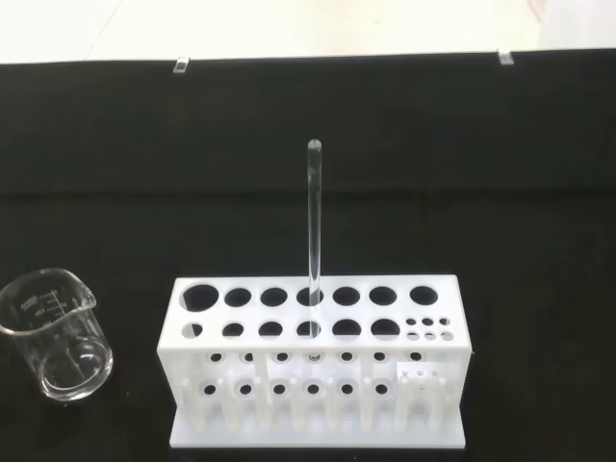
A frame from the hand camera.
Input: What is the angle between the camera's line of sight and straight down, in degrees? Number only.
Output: 47
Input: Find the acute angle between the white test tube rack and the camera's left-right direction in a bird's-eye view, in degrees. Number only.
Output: 2
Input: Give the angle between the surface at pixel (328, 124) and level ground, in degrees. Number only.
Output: 0
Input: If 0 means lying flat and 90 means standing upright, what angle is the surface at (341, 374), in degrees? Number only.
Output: 0
